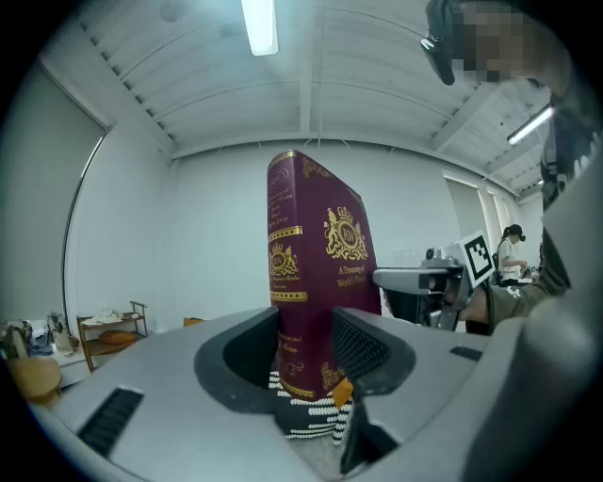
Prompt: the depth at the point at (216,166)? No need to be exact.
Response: approximately 148 cm

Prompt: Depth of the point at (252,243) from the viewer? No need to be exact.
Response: approximately 130 cm

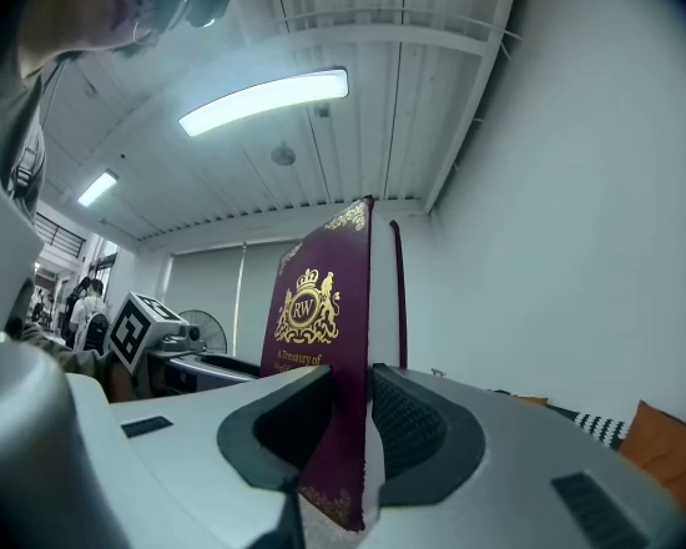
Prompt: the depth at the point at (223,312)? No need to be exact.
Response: approximately 241 cm

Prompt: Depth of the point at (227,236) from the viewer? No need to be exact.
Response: approximately 253 cm

